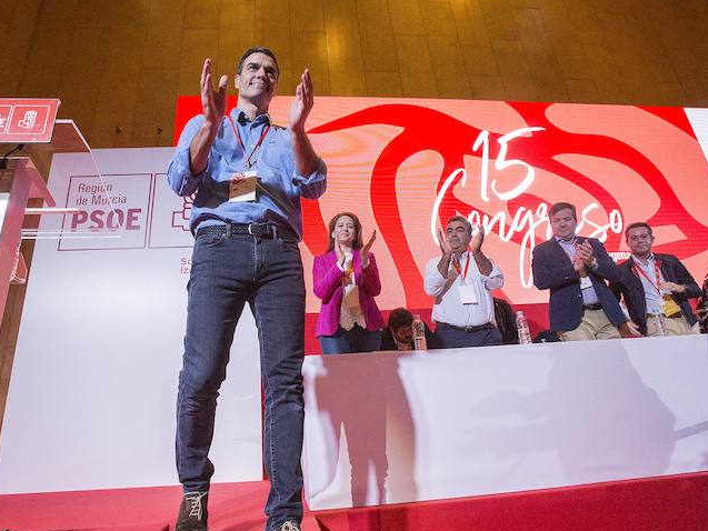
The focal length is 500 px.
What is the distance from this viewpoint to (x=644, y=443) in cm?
167

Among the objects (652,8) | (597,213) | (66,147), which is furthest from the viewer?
(652,8)

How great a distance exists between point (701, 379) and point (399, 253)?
184 cm

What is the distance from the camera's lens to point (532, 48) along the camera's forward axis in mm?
4442

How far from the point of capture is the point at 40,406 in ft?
8.64

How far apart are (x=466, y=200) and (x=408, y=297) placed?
849 mm

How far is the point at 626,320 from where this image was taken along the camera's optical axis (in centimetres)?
304

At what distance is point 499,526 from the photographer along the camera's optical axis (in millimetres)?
1440

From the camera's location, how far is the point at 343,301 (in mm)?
2731

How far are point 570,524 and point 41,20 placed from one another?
4655mm

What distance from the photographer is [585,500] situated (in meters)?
1.50

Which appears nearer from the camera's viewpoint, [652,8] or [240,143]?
[240,143]

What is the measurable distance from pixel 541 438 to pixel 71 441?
7.59 ft

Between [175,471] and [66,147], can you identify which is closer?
[66,147]

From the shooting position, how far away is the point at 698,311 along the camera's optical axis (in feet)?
10.8

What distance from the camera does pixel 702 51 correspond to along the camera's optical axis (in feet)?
15.8

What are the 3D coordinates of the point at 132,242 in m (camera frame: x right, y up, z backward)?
(-1.34, 0.14, -2.98)

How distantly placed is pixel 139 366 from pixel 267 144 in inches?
74.8

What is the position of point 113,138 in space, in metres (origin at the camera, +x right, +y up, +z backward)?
(-1.71, 0.91, -3.45)

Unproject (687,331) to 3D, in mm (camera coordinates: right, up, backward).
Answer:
(2073, -407, -3297)

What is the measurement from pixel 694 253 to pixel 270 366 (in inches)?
143

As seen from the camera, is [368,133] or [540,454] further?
[368,133]

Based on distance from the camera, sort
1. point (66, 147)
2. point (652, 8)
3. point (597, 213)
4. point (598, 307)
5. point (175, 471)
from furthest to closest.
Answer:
point (652, 8) → point (597, 213) → point (598, 307) → point (175, 471) → point (66, 147)
